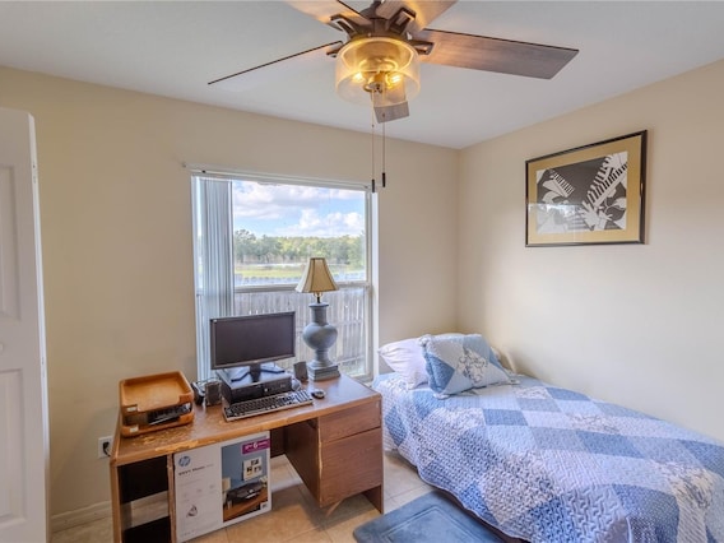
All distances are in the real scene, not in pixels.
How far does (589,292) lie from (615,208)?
561 millimetres

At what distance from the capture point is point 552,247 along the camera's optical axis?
2675 mm

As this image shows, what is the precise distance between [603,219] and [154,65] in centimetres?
266

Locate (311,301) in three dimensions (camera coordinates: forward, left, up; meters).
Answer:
(2.86, 0.37, -0.22)

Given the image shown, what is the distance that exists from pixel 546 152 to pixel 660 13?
4.11 ft

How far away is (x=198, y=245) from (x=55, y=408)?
1.11 m

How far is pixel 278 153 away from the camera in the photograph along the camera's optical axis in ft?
8.61

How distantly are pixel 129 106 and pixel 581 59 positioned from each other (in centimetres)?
239

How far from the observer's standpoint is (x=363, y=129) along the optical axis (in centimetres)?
288

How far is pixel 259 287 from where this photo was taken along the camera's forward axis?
8.72 ft

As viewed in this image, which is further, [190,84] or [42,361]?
[190,84]

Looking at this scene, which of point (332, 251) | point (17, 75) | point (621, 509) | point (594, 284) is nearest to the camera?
point (621, 509)

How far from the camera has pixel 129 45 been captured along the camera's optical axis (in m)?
1.74

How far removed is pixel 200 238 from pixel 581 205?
2476 millimetres

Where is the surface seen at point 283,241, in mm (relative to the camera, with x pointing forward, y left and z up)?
(2741, 549, 212)

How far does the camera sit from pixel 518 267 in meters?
2.93

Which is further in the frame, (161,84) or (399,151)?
(399,151)

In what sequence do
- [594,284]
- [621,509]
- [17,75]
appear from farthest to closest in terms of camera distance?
[594,284] → [17,75] → [621,509]

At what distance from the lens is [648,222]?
2.15 m

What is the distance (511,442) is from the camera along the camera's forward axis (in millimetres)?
1896

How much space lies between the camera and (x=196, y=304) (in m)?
2.44

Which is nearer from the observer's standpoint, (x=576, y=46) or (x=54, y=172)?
(x=576, y=46)

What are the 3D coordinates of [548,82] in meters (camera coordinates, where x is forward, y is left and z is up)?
(2.05, -1.03, 1.04)
